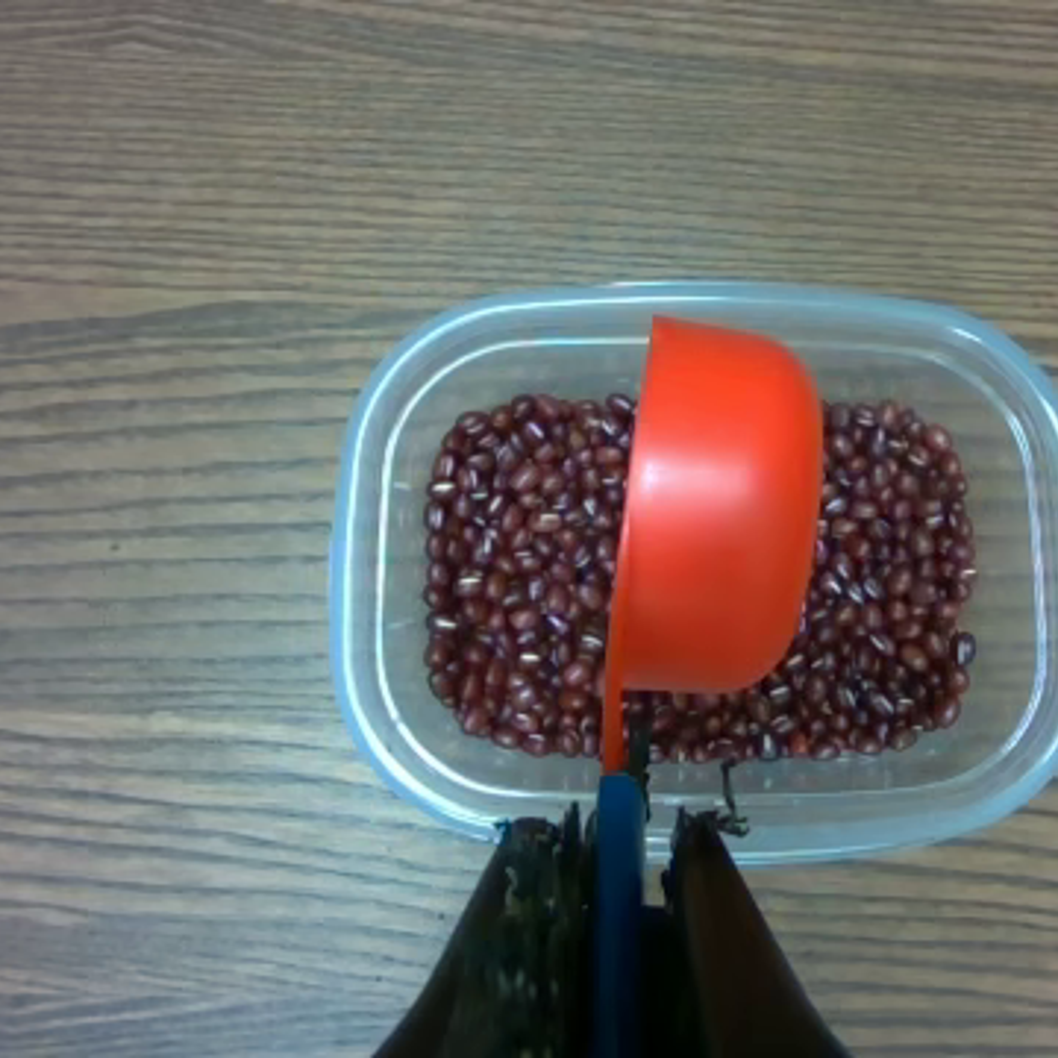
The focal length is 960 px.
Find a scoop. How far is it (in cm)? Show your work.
Location: (715, 559)
Edge pixels: (622, 542), (808, 567)
Span in the image = √((808 − 622)² + (567 − 542)²) = 188 px
Real span ≈ 2.7 cm
Depth = focal length × real span / span in the image = 960 × 2.7 / 188 = 13.8 cm
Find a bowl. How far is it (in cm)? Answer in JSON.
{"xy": [545, 339], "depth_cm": 20.9}
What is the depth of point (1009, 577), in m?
0.22
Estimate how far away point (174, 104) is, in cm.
28.7
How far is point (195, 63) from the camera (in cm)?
28.9
